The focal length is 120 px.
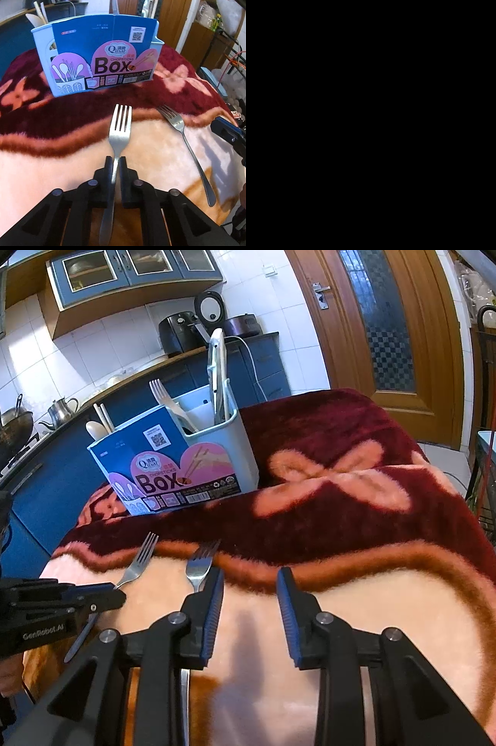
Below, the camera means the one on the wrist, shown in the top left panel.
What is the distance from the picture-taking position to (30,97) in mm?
170

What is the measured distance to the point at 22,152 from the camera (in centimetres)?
10.5

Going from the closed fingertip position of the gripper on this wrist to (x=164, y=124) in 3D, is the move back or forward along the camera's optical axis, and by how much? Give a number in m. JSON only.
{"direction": "forward", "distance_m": 0.026}

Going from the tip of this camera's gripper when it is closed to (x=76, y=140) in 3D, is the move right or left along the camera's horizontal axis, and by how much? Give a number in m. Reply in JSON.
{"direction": "left", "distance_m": 0.046}

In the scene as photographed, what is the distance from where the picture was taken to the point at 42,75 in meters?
0.186

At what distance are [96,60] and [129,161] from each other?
12.6 centimetres

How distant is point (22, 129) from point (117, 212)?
16.2 centimetres

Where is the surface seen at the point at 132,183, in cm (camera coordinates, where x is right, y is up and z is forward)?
(0.7, -4.3, 7.5)

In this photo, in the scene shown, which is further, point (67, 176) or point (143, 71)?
point (143, 71)

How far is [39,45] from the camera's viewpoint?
0.090 meters

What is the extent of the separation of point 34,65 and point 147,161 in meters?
0.327

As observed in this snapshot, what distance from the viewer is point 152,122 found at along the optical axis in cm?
15.3

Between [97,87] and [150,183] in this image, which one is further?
[97,87]

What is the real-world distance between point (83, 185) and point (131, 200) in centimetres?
3.5

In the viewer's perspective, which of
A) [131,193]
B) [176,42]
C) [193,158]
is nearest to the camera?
[131,193]

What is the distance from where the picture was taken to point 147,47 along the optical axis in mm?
138

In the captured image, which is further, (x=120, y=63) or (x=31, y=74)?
(x=31, y=74)

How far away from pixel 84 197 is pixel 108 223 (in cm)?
5.3

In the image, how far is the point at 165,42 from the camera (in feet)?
3.709

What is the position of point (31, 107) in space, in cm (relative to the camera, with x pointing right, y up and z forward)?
(-14.2, 2.6, 14.1)

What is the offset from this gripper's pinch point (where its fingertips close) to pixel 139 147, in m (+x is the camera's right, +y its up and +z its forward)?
(0.026, 0.014, 0.005)

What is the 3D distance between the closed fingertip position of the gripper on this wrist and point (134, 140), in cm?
3.1

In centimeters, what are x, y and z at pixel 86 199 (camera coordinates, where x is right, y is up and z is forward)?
(-2.2, -4.7, 5.8)

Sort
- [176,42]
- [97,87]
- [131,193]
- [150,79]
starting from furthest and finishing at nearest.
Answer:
[176,42]
[150,79]
[97,87]
[131,193]

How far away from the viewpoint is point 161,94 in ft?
0.612

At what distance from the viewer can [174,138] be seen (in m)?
0.145

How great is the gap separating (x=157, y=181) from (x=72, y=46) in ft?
0.586
